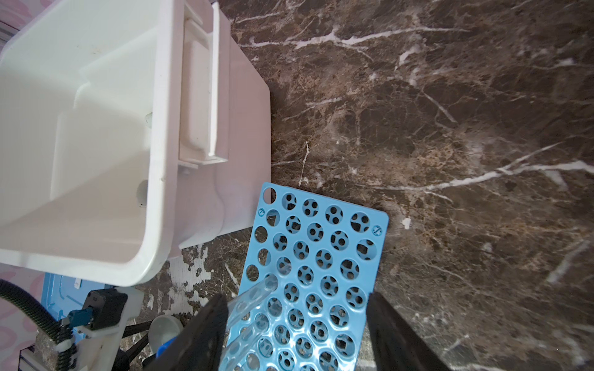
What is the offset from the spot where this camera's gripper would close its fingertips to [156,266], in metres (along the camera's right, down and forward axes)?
(-0.077, -0.008, 0.023)

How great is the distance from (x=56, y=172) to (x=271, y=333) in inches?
14.19

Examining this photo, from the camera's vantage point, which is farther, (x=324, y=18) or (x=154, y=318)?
(x=154, y=318)

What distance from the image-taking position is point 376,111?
23.9cm

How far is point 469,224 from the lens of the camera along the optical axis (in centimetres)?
19.7

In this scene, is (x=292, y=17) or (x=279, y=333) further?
(x=292, y=17)

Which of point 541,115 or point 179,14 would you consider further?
point 541,115

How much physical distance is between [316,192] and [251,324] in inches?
5.96

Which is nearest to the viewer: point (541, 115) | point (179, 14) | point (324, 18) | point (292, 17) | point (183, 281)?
point (179, 14)

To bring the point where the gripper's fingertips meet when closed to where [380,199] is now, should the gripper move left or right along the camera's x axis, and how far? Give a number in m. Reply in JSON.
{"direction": "right", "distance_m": 0.095}

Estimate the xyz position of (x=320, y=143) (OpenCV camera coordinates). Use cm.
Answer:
(3.2, -5.0, 26.3)

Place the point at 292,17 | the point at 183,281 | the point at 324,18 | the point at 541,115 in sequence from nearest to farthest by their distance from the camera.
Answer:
the point at 541,115 → the point at 324,18 → the point at 292,17 → the point at 183,281

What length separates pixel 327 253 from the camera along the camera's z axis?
0.198 m

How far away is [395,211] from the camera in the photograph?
0.223m

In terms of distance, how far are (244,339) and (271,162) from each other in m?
0.192

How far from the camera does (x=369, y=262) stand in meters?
0.174

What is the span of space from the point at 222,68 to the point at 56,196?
1.108ft

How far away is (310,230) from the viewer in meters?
0.210

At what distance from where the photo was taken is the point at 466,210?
7.82 inches

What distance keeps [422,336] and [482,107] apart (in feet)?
0.714

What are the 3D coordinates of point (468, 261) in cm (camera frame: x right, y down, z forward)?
(16.3, 6.6, 19.5)

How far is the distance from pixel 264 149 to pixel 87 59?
257 millimetres

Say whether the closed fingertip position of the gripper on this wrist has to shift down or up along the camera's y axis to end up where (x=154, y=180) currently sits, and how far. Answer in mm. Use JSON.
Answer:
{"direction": "up", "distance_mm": 54}

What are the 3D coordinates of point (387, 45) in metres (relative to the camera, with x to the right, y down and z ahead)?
(0.107, -0.153, 0.241)

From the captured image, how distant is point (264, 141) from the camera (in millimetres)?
267

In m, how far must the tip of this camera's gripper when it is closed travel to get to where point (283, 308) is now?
0.124

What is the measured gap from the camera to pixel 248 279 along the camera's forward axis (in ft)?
0.732
